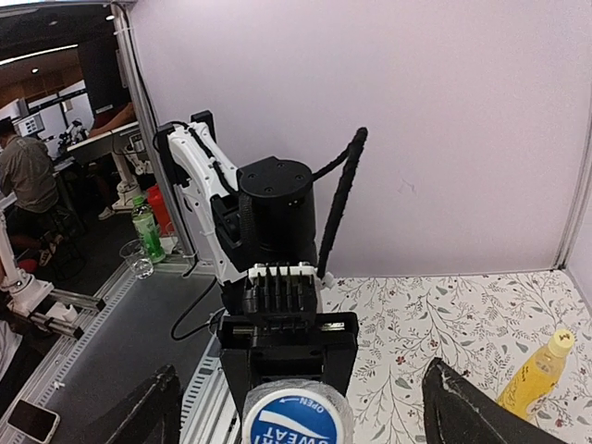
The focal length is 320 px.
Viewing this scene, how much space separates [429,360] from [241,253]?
0.421 m

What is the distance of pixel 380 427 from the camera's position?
1.346ft

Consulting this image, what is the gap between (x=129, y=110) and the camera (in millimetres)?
840

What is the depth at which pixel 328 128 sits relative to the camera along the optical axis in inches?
24.51

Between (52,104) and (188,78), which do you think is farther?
(52,104)

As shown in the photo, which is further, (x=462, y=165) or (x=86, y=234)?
(x=86, y=234)

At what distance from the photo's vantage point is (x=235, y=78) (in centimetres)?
60.1

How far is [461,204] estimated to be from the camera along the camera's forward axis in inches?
25.32

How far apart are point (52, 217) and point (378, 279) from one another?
2.863m

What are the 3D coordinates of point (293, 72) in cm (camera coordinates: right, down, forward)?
(-0.7, -29.1, 57.6)

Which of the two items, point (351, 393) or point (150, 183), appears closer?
point (351, 393)

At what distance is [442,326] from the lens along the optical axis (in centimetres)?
55.8

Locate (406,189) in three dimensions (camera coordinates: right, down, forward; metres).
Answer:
(0.237, -0.067, 0.654)

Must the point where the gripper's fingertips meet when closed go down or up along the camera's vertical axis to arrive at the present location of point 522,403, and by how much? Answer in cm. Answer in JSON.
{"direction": "down", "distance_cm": 18.8}

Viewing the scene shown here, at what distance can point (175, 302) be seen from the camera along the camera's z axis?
0.735 m

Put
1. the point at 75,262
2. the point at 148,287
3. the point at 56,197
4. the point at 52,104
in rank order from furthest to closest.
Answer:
the point at 52,104
the point at 75,262
the point at 56,197
the point at 148,287

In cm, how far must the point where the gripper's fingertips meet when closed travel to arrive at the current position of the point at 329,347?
10.8

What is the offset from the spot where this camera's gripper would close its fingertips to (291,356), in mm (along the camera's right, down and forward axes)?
(-5, 40, 107)

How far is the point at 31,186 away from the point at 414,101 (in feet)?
8.784

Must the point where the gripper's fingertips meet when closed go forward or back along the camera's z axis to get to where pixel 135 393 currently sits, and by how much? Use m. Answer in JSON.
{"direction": "back", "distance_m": 0.022}

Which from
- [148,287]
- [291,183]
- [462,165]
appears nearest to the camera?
[291,183]

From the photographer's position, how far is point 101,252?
2.493 m

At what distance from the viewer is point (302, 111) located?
614 millimetres

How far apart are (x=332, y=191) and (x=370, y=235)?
0.470 feet

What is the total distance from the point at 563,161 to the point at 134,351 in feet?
3.483

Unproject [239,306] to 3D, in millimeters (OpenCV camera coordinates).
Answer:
(-104, 154, 544)

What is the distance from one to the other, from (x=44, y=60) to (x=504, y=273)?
473.5 centimetres
